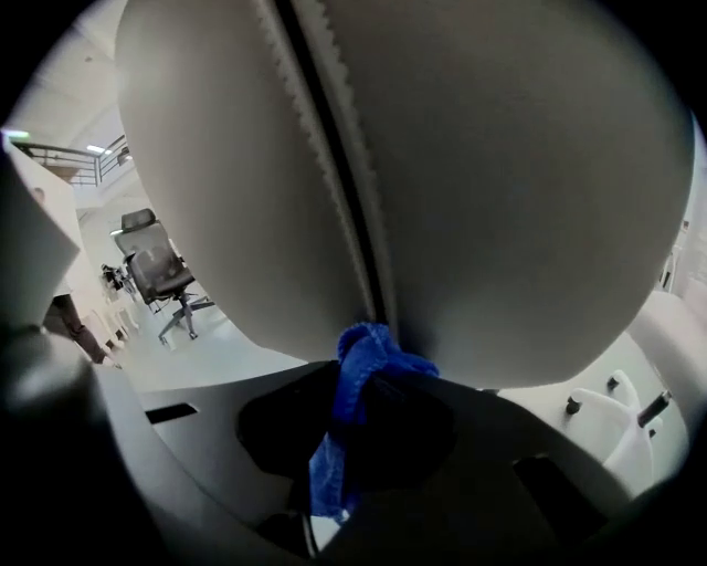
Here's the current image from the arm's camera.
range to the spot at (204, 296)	1.41 m.
